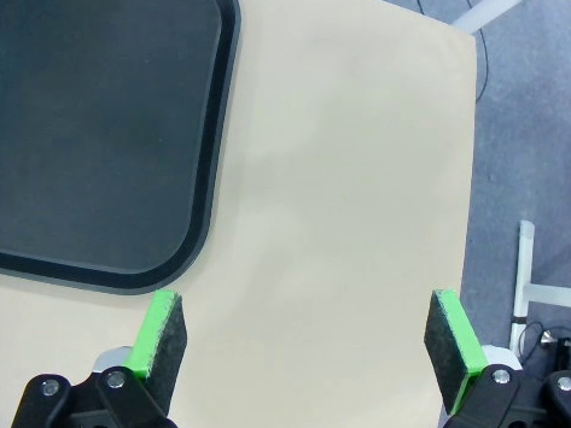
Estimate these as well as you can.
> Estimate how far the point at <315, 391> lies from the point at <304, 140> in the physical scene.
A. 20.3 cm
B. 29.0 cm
A. 20.3 cm
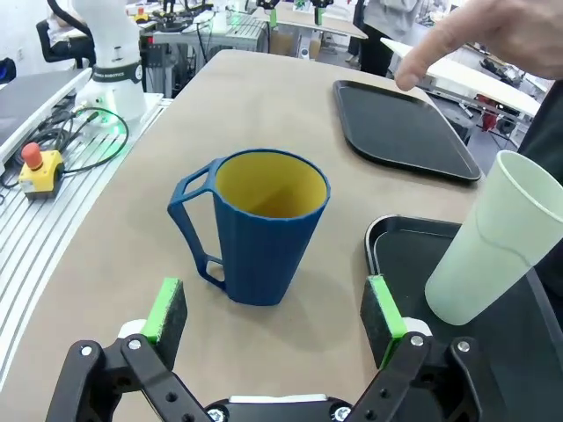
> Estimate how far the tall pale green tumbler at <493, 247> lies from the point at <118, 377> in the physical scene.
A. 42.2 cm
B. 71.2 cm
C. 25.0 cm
C. 25.0 cm
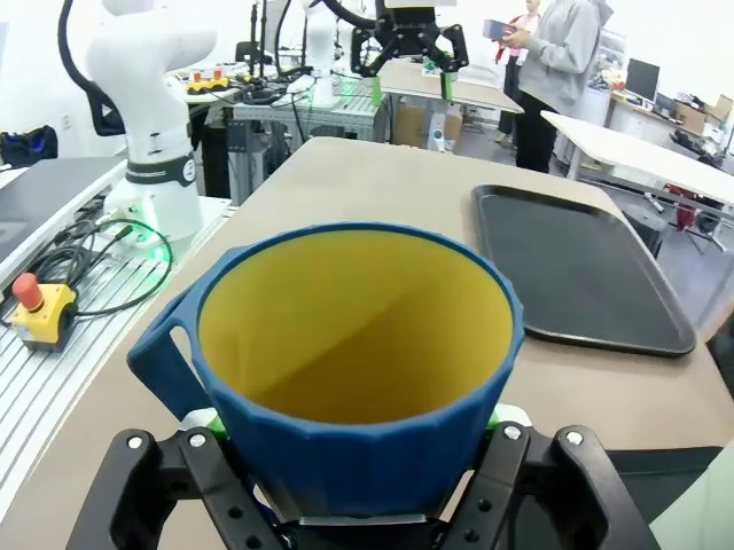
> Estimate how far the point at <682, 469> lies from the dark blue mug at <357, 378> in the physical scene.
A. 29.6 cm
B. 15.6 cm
A. 29.6 cm
